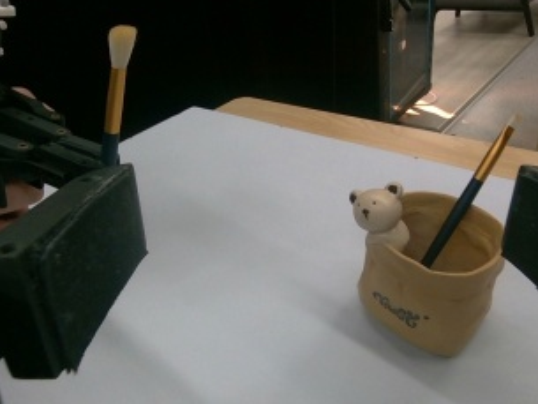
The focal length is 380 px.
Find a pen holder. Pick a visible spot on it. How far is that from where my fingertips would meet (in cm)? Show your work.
Where the fingertips would meet: at (332, 214), depth: about 11.2 cm
Pen holder: at (429, 302), depth: about 21.0 cm
Forward = object depth - fingertip depth = 21.0 - 11.2 = 9.8 cm
Right of the fingertips: about 6.1 cm
Down from the fingertips: about 5.4 cm
Total distance = sqrt(forward^2 + right^2 + down^2) = sqrt(9.8^2 + 6.1^2 + 5.4^2) = 12.7 cm
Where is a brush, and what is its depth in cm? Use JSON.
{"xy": [122, 34], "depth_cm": 16.7}
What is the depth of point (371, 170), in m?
0.421
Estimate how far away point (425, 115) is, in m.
1.972
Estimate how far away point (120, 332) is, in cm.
28.7
